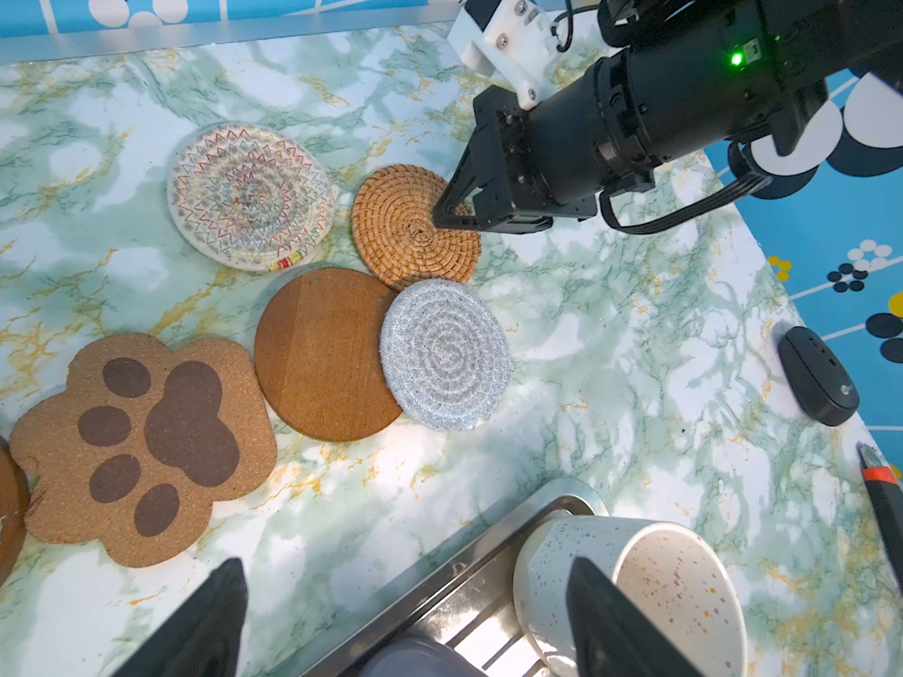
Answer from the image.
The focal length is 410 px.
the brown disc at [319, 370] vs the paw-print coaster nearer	The paw-print coaster
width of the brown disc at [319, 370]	0.079 m
